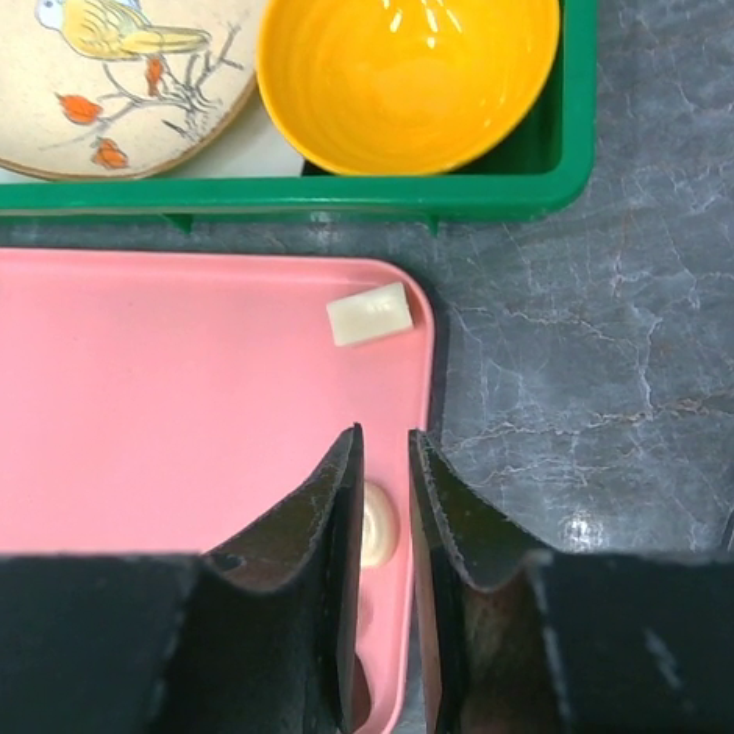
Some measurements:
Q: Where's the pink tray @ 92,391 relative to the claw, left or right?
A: left
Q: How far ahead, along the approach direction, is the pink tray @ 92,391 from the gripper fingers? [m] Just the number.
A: 0.110
